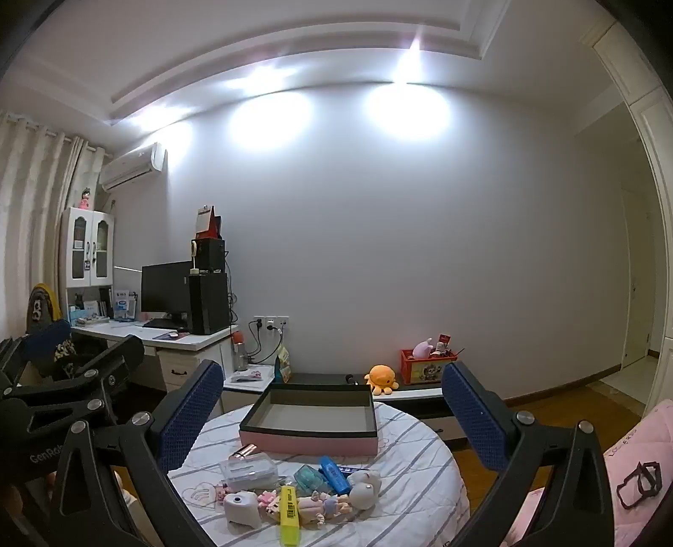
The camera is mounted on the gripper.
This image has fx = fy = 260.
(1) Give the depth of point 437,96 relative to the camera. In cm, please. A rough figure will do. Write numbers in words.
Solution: one hundred sixty-four centimetres
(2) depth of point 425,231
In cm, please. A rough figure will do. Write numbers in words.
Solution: one hundred sixty-three centimetres
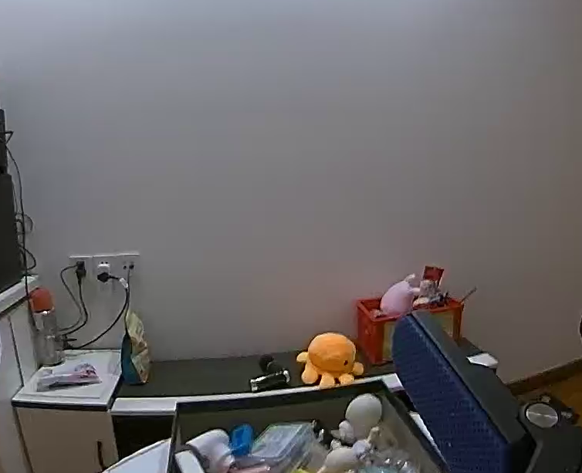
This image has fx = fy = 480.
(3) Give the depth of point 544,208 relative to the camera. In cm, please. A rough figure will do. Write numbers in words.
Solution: one hundred seventy-seven centimetres
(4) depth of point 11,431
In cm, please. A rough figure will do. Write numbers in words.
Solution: one hundred twelve centimetres
